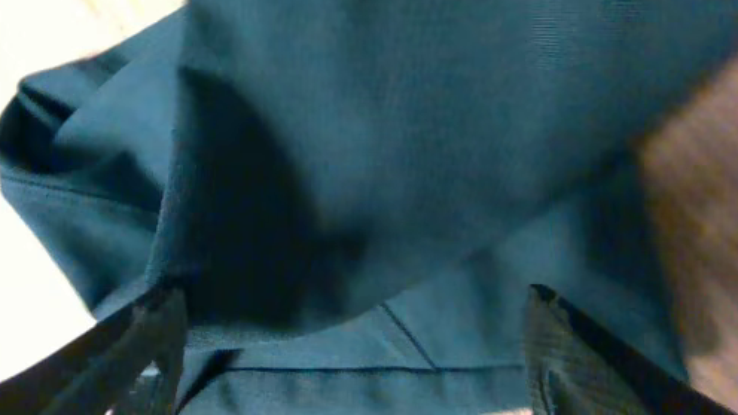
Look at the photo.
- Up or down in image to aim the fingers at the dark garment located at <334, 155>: Up
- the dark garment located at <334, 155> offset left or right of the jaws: 0.5 centimeters left
